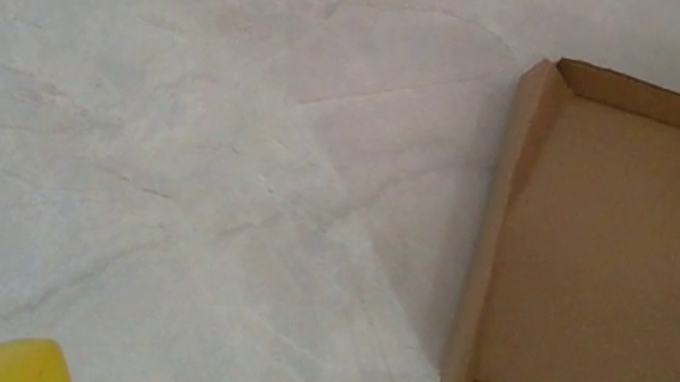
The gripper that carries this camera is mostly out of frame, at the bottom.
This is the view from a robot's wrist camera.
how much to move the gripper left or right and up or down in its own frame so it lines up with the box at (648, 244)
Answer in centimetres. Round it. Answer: right: 13 cm; down: 15 cm
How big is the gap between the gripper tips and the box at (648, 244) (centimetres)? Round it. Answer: 30 cm
